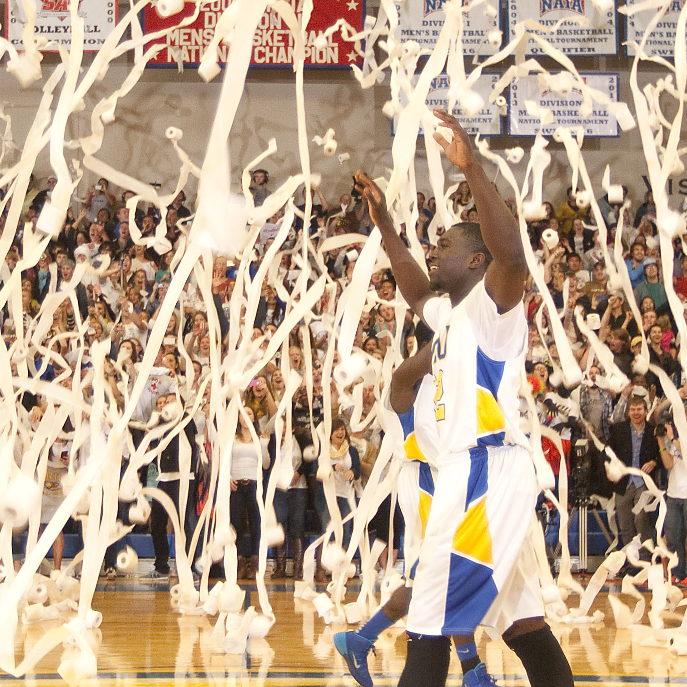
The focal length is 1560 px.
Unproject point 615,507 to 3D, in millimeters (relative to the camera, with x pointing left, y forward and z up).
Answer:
(-1800, 10337, -1090)

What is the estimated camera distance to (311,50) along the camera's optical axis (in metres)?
16.1

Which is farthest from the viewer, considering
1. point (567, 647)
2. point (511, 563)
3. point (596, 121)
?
point (596, 121)

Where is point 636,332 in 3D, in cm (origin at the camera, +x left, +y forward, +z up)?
(-194, 1034, 7)

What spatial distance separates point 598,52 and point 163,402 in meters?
9.03

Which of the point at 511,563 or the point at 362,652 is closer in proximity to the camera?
the point at 511,563

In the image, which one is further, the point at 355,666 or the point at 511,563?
the point at 355,666

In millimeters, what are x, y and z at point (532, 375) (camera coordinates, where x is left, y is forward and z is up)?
(-1167, 9632, -196)

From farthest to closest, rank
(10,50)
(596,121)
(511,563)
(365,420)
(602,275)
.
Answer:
(596,121) > (602,275) > (365,420) > (10,50) > (511,563)

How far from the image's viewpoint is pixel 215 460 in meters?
7.23

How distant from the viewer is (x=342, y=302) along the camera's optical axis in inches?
250

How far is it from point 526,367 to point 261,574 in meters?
2.94

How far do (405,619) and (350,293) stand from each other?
3.77 feet

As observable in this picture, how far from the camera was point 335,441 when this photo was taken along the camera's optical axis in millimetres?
9158

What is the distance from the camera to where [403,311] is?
24.6ft

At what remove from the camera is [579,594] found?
29.4 ft

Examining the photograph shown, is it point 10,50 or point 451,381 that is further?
point 10,50

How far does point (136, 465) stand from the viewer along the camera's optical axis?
6.61 metres

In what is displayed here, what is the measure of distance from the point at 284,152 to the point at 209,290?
427 inches

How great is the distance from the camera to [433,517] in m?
3.72

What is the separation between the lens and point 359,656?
567 cm

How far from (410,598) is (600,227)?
2819 millimetres

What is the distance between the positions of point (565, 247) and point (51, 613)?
7323mm
